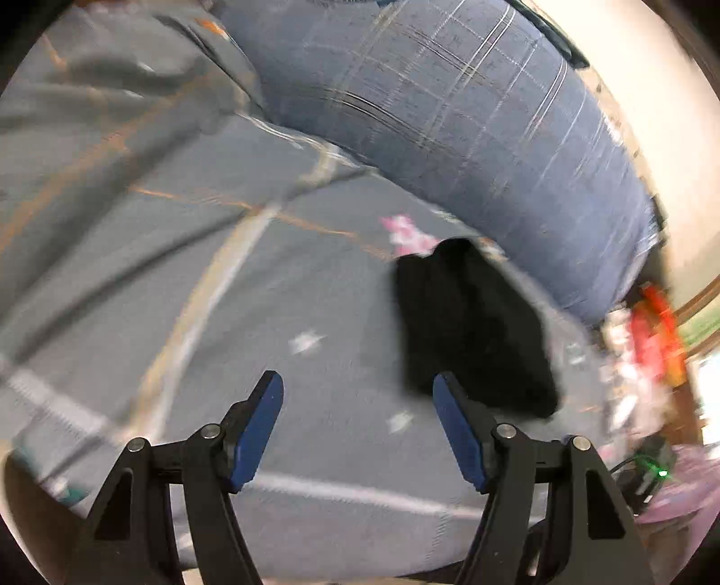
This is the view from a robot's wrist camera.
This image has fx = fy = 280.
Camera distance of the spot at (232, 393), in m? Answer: 0.143 m
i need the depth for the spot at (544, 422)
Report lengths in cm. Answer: 27.4 cm
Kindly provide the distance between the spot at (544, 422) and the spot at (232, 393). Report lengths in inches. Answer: 13.9 in
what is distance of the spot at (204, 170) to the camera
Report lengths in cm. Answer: 21.3 cm
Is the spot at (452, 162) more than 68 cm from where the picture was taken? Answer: No
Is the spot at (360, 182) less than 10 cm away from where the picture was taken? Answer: No
